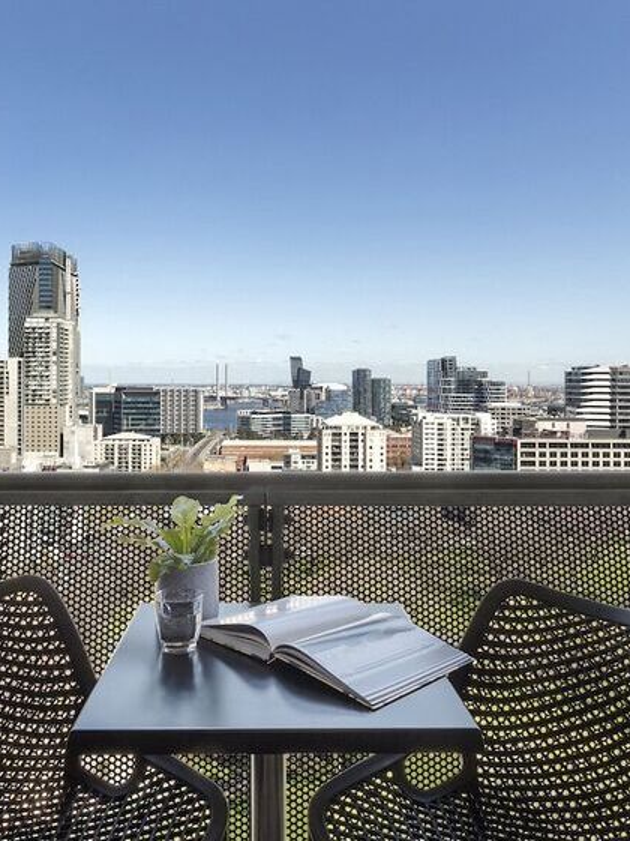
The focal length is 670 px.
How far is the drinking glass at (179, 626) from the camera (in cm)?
125.4
